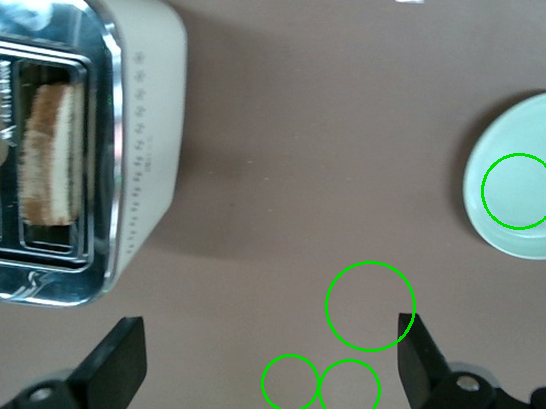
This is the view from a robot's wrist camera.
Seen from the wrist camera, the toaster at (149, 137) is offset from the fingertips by 4 in to the left.
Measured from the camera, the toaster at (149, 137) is 14 in away.
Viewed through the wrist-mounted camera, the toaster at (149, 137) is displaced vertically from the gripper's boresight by 3 in up.
